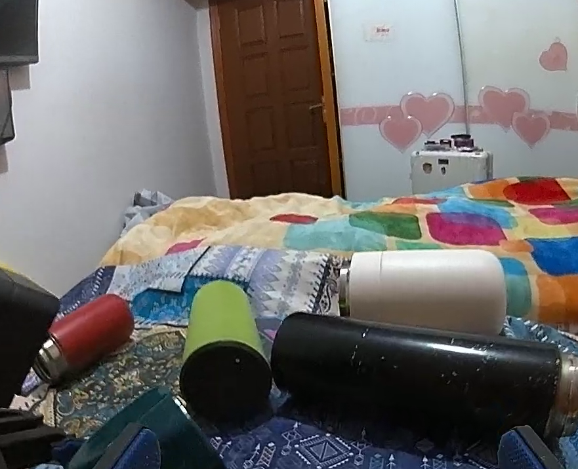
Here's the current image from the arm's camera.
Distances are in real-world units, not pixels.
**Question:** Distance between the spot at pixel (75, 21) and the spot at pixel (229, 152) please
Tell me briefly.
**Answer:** Straight line: 1.64 m.

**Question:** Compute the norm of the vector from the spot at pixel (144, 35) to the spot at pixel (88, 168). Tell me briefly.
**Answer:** Somewhere around 1.02 m.

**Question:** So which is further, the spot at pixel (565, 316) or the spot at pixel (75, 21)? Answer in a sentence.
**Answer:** I think the spot at pixel (75, 21).

